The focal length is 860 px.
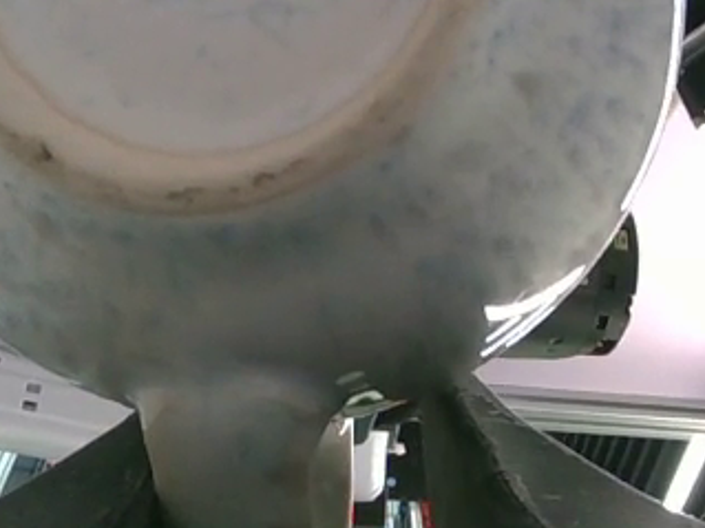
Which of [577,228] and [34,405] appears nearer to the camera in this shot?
[577,228]

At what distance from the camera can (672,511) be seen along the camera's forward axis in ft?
0.264

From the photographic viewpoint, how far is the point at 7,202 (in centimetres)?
7.2

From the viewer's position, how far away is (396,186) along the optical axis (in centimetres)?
6.8

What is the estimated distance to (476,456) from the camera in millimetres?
96

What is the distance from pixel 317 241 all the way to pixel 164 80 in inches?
0.69

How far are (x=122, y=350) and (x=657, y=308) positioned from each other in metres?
0.790

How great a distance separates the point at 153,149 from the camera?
0.220 feet

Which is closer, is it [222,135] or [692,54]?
[222,135]

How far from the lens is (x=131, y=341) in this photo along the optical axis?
0.250 feet

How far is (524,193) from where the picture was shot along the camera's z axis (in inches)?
2.87

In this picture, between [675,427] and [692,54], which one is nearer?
[692,54]

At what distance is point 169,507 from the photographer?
8.9cm

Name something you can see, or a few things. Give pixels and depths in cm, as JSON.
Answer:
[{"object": "handle", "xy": [255, 524], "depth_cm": 8.7}]

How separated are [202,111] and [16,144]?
0.62 inches

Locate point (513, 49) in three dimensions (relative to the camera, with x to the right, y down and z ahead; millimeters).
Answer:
(13, -17, 69)

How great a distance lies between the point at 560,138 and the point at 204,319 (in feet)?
0.111

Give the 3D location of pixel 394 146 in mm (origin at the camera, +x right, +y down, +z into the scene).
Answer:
(3, -9, 67)
